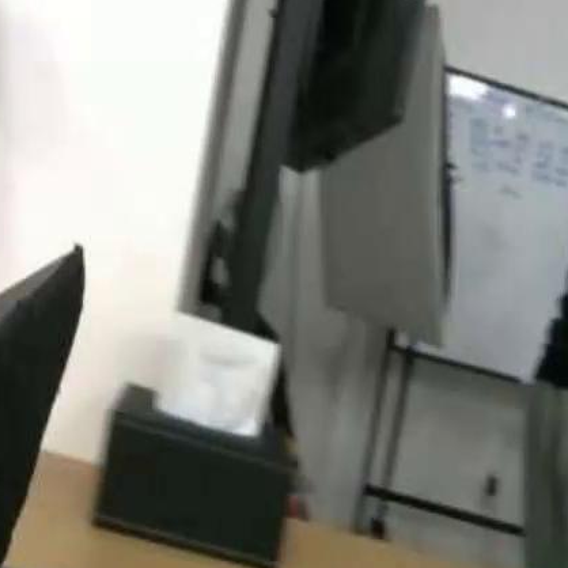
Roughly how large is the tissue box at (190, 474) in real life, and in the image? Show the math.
Real span: about 19.3 cm
Edge pixels: (106, 452), (287, 500)
Apparent span = sqrt((287 - 106)^2 + (500 - 452)^2) = 187 px
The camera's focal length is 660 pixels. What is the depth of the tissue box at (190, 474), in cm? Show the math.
Depth = focal length * real span / apparent span = 660 * 19.3 / 187 = 68.1 cm
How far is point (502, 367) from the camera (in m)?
2.883
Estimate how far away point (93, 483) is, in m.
0.784
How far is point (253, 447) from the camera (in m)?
0.703
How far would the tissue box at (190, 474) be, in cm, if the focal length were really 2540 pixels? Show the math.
Depth = focal length * real span / apparent span = 2540 * 19.3 / 187 = 262.1 cm
